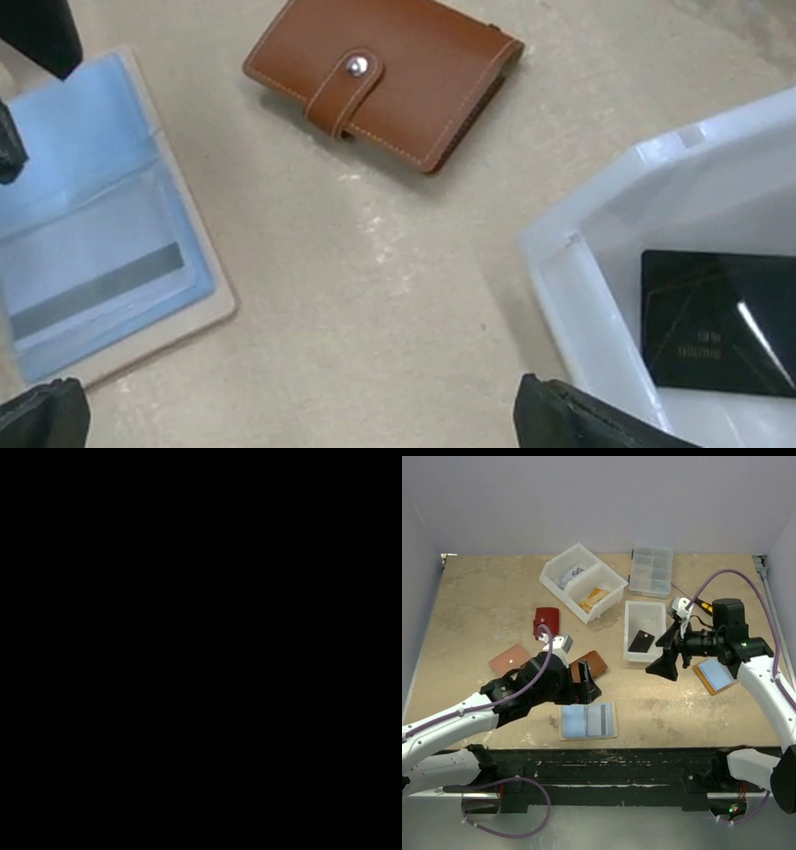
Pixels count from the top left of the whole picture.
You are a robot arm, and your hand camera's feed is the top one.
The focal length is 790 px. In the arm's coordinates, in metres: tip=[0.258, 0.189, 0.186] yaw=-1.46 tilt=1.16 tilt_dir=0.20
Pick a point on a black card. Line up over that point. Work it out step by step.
Black card: pixel (765, 327)
Going straight down, the gripper lands at: (400, 437)
Error right in the image ≈ 0.139 m
Error up in the image ≈ 0.036 m
Image right, in the arm's axes = (cos(yaw), sin(yaw)) = (cos(-1.46), sin(-1.46)) = (0.111, -0.994)
Image up, in the arm's axes = (-sin(yaw), cos(yaw)) = (0.994, 0.111)
Move = error right · image right + error up · image up = 0.139 · (0.111, -0.994) + 0.036 · (0.994, 0.111) = (0.051, -0.134) m
New position = tip + move = (0.258, 0.189) + (0.051, -0.134) = (0.309, 0.055) m
Length of the move = √(0.051² + (-0.134)²) = 0.143 m
Lined up to begin with (within 0.02 m)? 0.143 ≥ 0.02, so no
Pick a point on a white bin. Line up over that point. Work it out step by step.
White bin: pixel (690, 153)
Going straight down, the gripper lands at: (400, 437)
Error right in the image ≈ 0.102 m
Error up in the image ≈ 0.077 m
Image right, in the arm's axes = (cos(yaw), sin(yaw)) = (cos(-1.46), sin(-1.46)) = (0.111, -0.994)
Image up, in the arm's axes = (-sin(yaw), cos(yaw)) = (0.994, 0.111)
Move = error right · image right + error up · image up = 0.102 · (0.111, -0.994) + 0.077 · (0.994, 0.111) = (0.088, -0.093) m
New position = tip + move = (0.258, 0.189) + (0.088, -0.093) = (0.346, 0.096) m
Length of the move = √(0.088² + (-0.093)²) = 0.128 m
Lined up to begin with (within 0.02 m)? 0.128 ≥ 0.02, so no
